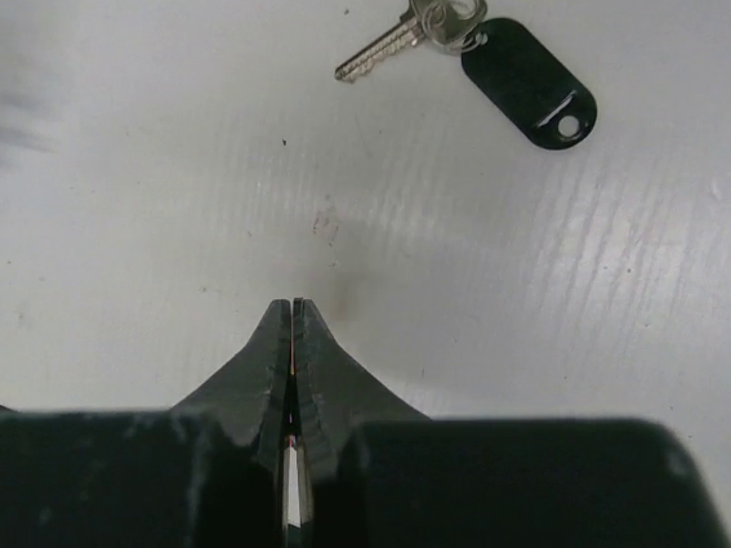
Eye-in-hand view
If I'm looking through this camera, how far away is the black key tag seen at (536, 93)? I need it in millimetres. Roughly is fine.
171 mm
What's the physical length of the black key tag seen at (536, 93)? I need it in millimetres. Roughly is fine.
47 mm
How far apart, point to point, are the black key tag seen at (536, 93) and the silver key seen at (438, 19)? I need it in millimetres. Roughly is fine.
39 mm
